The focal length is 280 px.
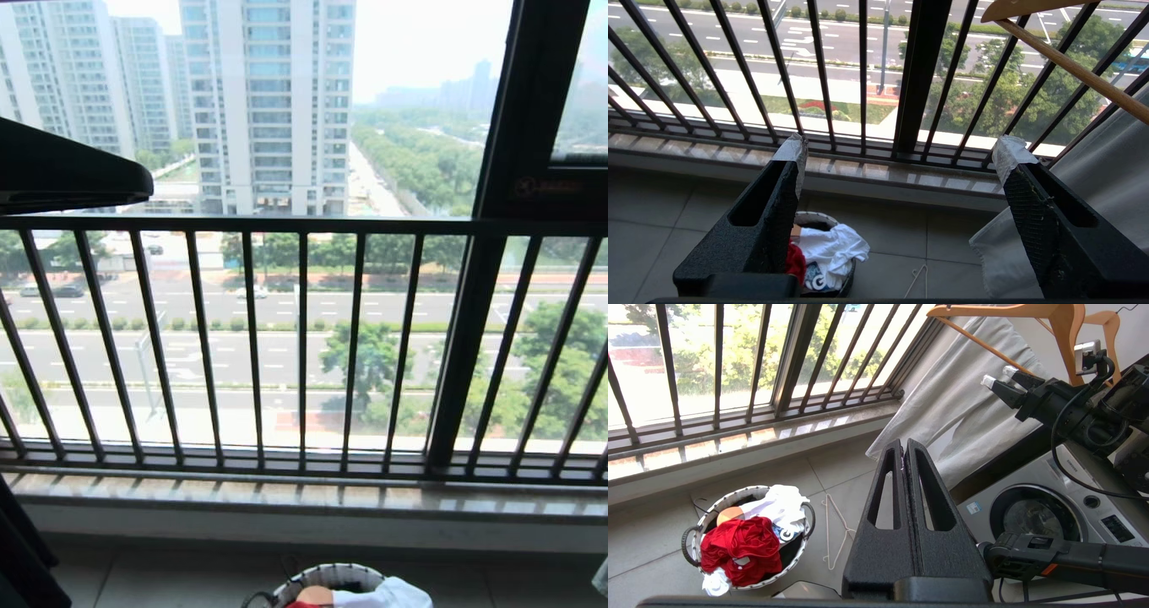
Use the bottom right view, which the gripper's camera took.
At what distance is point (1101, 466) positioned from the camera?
1361 mm

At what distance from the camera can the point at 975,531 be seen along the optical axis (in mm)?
1830
